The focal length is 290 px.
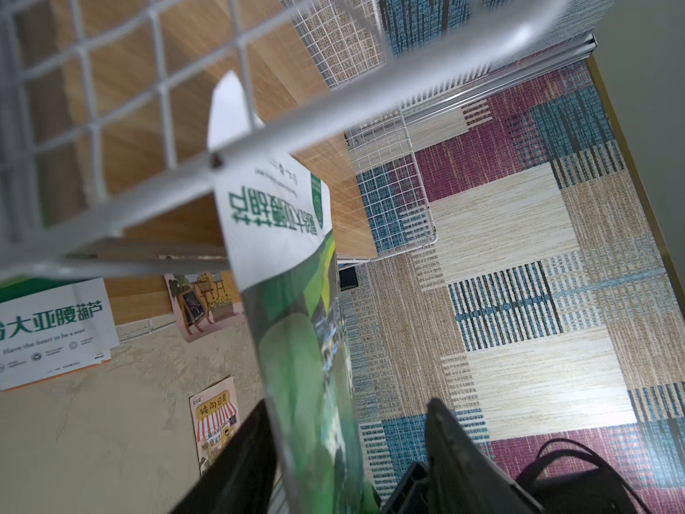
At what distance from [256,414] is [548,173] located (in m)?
0.791

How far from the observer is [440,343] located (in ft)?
2.360

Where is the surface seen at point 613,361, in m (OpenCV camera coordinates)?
(0.587, 0.211, 0.603)

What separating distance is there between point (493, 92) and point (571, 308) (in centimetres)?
51.4

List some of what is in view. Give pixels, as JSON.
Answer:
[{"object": "bag", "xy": [284, 249]}]

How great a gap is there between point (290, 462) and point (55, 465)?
0.459m

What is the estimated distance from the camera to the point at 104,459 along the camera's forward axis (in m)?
0.397

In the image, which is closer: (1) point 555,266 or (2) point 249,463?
(2) point 249,463

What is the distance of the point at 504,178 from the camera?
0.677 metres

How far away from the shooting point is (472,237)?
698mm

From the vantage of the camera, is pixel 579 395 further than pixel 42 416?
Yes

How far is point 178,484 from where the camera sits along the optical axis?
1.568 ft

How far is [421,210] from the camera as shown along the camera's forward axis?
739 millimetres

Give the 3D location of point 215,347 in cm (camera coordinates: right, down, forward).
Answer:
(-26.9, 18.0, 62.7)

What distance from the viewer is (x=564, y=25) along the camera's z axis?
56.7 cm

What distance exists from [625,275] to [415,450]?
0.616 meters

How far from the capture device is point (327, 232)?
147 mm
